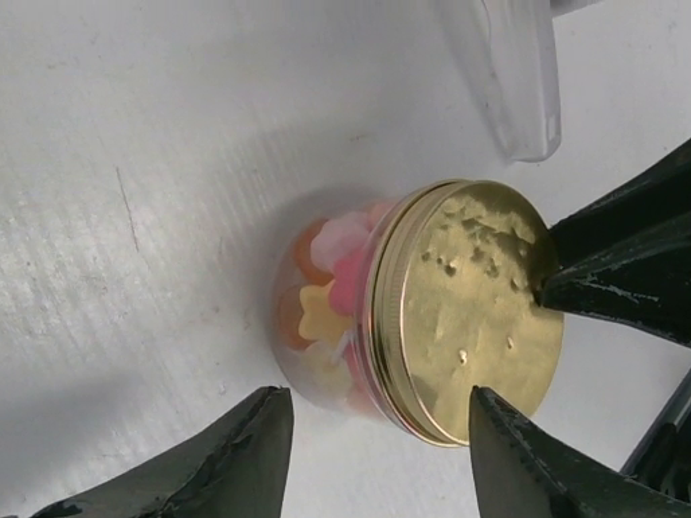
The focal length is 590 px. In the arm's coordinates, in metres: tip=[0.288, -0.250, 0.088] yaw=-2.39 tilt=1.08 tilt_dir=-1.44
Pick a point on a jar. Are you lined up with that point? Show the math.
Jar: at (410, 319)
Spot straight below the gripper: (233, 373)
Offset right in the image ≈ 0.013 m
Offset up in the image ≈ 0.020 m
Image right, in the arm's axes = (cos(yaw), sin(yaw)) = (cos(-2.39), sin(-2.39)) = (-0.731, -0.683)
Image up, in the arm's axes = (-sin(yaw), cos(yaw)) = (0.683, -0.731)
Move = offset right × image right + offset up × image up = 0.013 × (-0.731, -0.683) + 0.020 × (0.683, -0.731) = (0.004, -0.023) m
New position = tip + move = (0.288, -0.250) + (0.004, -0.023) = (0.292, -0.273) m
Length of the move = √(0.004² + (-0.023)²) = 0.023 m
Lined up (within 0.02 m)? 0.023 ≥ 0.02, so no
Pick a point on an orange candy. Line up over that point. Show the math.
Orange candy: at (319, 276)
Spot straight below the gripper: (233, 373)
Offset right in the image ≈ 0.014 m
Offset up in the image ≈ 0.032 m
Image right, in the arm's axes = (cos(yaw), sin(yaw)) = (cos(-2.39), sin(-2.39)) = (-0.731, -0.683)
Image up, in the arm's axes = (-sin(yaw), cos(yaw)) = (0.683, -0.731)
Move = offset right × image right + offset up × image up = 0.014 × (-0.731, -0.683) + 0.032 × (0.683, -0.731) = (0.012, -0.033) m
New position = tip + move = (0.288, -0.250) + (0.012, -0.033) = (0.300, -0.283) m
Length of the move = √(0.012² + (-0.033)²) = 0.035 m
Lined up before moving (within 0.02 m)? 0.035 ≥ 0.02, so no
